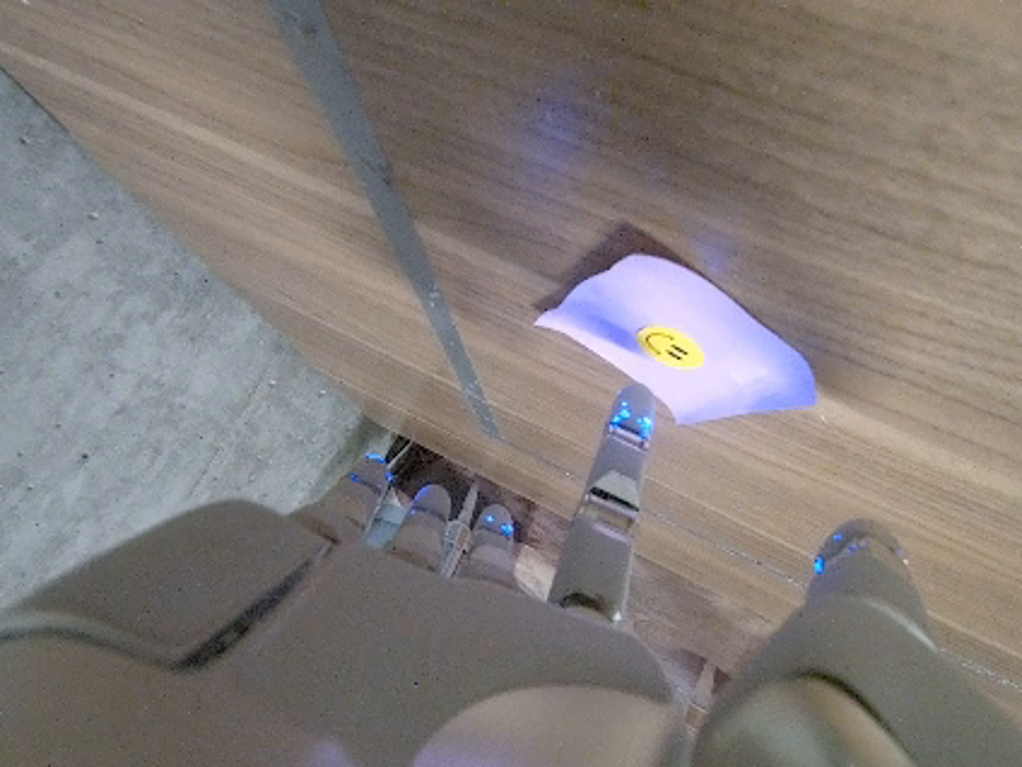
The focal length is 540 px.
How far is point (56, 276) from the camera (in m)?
0.317
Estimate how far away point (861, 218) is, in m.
0.108
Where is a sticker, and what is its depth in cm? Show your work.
Location: (666, 341)
Opposite edges: (636, 336), (703, 358)
Apparent size = √((703 − 636)² + (358 − 336)²) = 71 px
Physical size ≈ 2.4 cm
Distance from the camera = focal length × physical size ÷ apparent size = 540 × 2.4 ÷ 71 = 18.3 cm
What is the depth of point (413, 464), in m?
0.708
